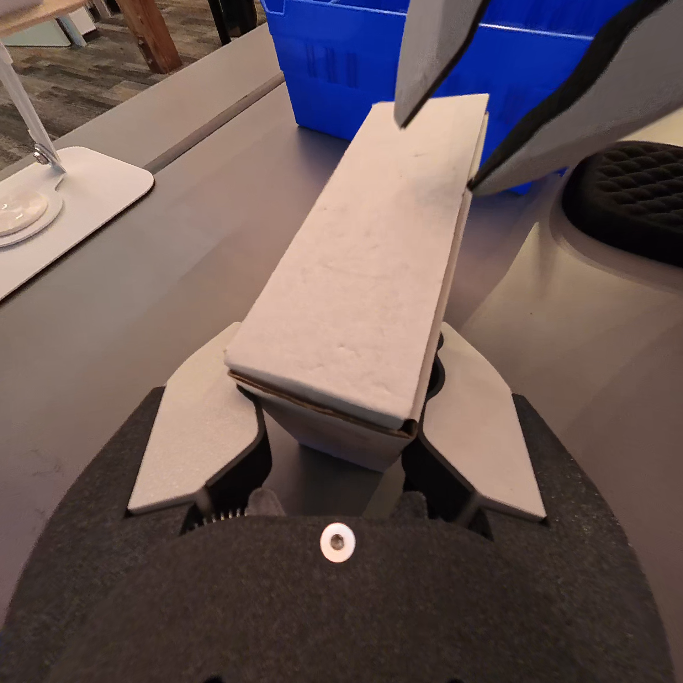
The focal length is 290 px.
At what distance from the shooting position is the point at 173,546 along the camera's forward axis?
49mm

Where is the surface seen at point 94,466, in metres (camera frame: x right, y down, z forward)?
(-0.056, 0.028, 0.064)

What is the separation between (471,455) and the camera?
69 millimetres

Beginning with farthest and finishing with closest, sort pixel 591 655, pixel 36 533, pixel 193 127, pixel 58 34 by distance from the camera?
pixel 58 34 → pixel 193 127 → pixel 36 533 → pixel 591 655

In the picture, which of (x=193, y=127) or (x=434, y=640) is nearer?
(x=434, y=640)

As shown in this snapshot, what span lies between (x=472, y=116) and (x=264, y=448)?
147mm

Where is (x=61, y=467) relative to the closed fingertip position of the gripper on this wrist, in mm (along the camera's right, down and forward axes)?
(-163, 82, 24)

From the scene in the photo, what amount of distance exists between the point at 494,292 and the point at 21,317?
1.189 ft

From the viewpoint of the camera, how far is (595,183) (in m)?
0.231

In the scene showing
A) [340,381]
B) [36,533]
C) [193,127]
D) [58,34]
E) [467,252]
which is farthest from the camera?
[58,34]

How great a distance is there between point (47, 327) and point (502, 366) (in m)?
0.329

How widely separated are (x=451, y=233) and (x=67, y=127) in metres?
2.935

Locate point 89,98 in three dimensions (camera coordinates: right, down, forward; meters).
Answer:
(-1.840, -1.773, 2.089)

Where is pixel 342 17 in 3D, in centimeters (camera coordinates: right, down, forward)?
(0.1, -25.4, 22.5)

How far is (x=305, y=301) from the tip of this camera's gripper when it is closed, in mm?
64

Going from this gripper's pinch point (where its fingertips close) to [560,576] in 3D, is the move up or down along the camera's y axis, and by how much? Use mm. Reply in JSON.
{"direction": "down", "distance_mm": 49}

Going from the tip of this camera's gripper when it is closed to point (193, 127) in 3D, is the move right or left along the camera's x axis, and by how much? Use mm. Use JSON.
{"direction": "left", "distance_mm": 181}

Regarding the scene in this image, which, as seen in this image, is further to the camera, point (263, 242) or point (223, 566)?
point (263, 242)

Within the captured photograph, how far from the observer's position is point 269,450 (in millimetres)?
76

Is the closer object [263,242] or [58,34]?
[263,242]

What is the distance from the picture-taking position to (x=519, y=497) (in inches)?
2.39

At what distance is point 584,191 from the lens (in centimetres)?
22.9

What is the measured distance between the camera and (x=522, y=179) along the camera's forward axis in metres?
0.089

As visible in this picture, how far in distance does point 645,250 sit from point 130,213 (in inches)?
17.33

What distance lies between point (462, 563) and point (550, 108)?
10.8 cm

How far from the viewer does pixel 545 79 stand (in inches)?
7.39

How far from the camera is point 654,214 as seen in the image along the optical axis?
209 millimetres
